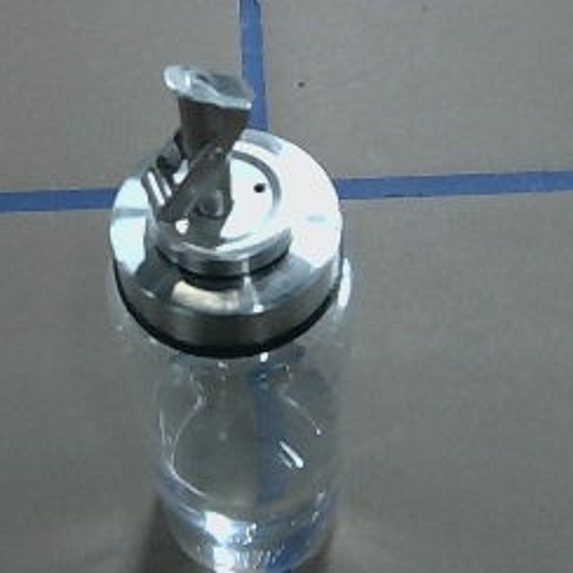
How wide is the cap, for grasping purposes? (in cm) The cap has a width of 5.2 cm.
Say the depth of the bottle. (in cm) The bottle has a depth from the camera of 22.8 cm.
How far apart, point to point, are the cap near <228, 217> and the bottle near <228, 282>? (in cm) From the cap near <228, 217> to the bottle near <228, 282> it is 1.4 cm.
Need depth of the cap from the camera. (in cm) Relative to the camera, the cap sits at a depth of 22.7 cm.
